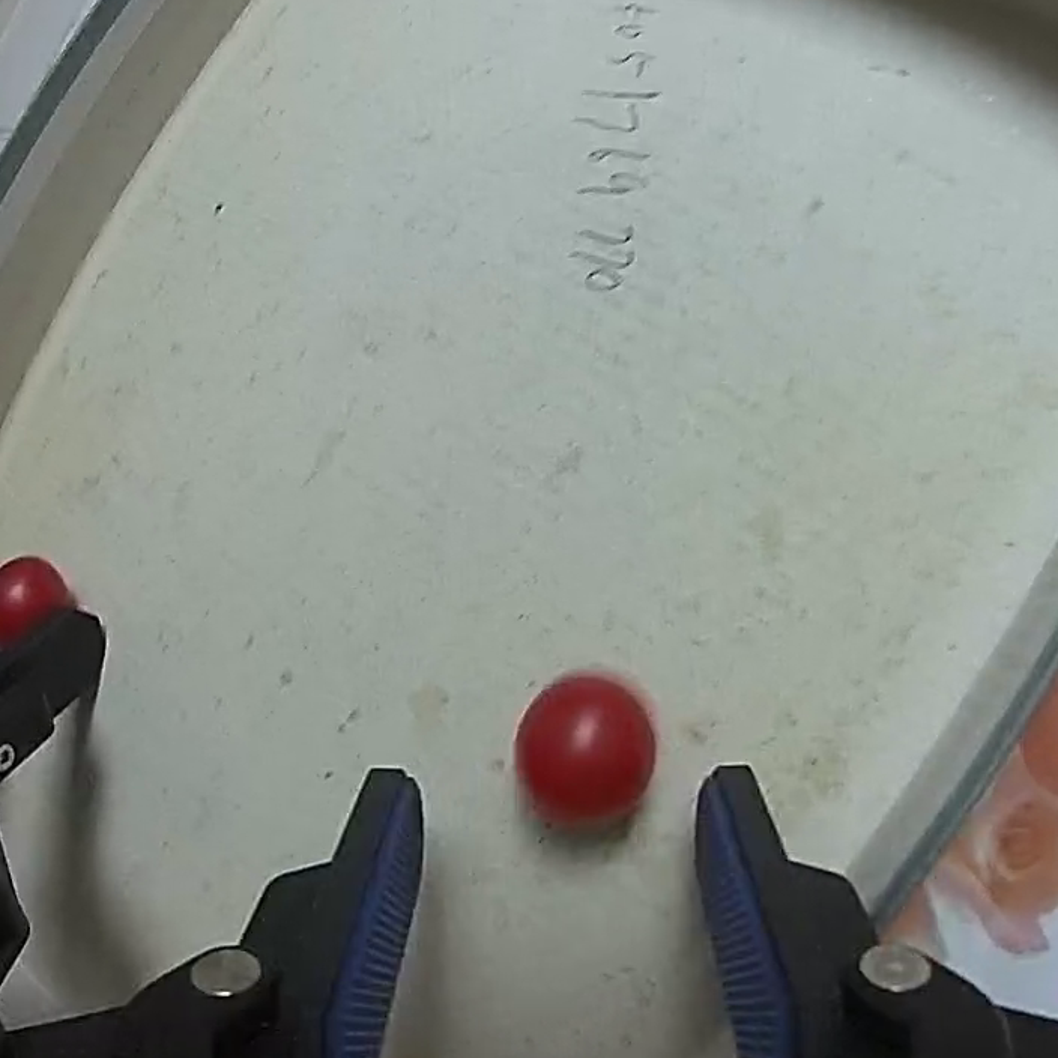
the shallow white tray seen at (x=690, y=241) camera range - 139 mm
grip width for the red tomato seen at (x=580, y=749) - 20 mm
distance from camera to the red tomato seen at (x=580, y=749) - 125 mm
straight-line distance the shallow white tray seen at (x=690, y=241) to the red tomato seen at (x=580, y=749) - 80 mm
